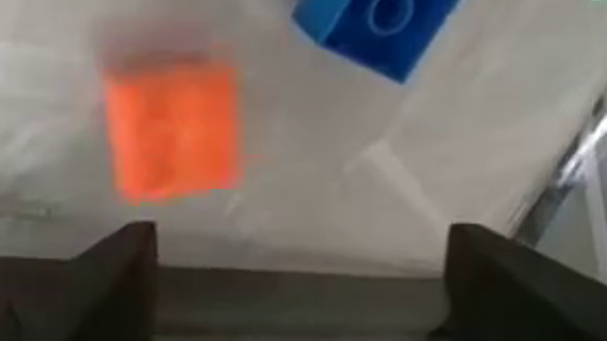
Operator: After rotating the picture half a turn, is the blue block at (376, 7) on the left or right of the orange block at (170, 103)?
Robot: left
Operator: Sweeping sideways from the photo's centre, which direction gets you to the orange block at (170, 103) before you hit the edge, left or right?
Robot: left
Operator: A curtain is raised over the photo from its bottom edge. Which of the blue block at (376, 7) or the orange block at (170, 103) gets covered first?
Robot: the orange block
